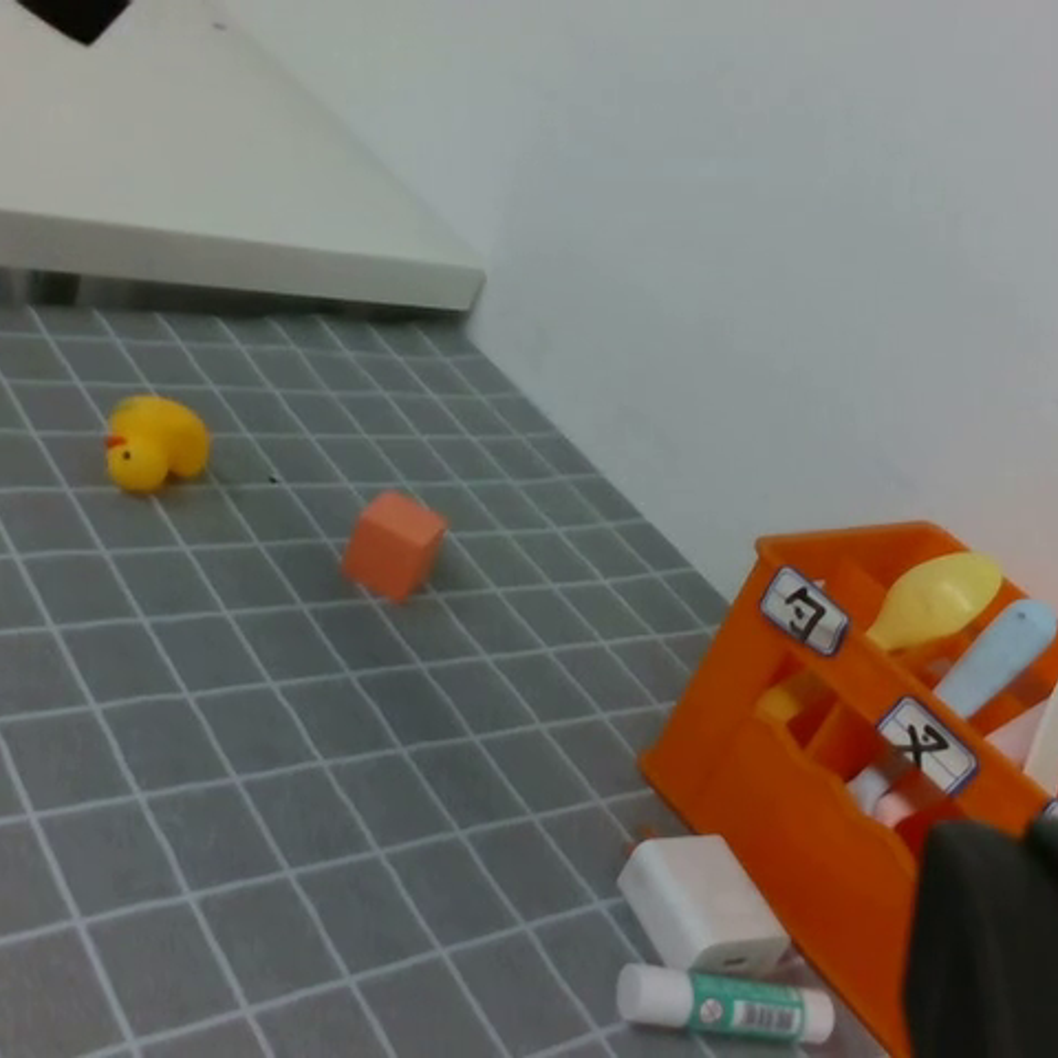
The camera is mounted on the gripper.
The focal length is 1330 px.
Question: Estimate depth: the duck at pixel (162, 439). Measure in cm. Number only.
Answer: 64.6

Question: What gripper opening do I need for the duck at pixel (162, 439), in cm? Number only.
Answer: 5.1

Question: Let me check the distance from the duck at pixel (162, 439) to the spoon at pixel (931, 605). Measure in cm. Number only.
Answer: 36.2

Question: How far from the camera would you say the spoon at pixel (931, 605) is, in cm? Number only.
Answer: 57.3

